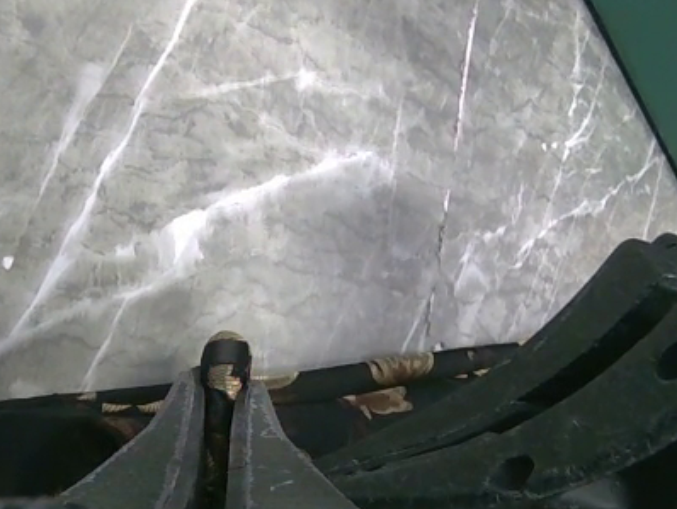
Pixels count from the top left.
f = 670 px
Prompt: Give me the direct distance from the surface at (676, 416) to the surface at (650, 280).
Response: About 3.1cm, straight-line.

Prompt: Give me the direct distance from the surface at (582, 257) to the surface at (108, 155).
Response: About 26.6cm, straight-line.

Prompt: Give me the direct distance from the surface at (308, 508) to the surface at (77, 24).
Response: About 12.5cm, straight-line.

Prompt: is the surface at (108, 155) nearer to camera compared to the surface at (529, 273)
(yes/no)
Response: yes

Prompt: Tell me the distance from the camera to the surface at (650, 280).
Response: The surface at (650, 280) sits about 13.0cm away.

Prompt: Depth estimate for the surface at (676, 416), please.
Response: Somewhere near 10.7cm.

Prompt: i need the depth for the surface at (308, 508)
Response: That's 7.6cm.

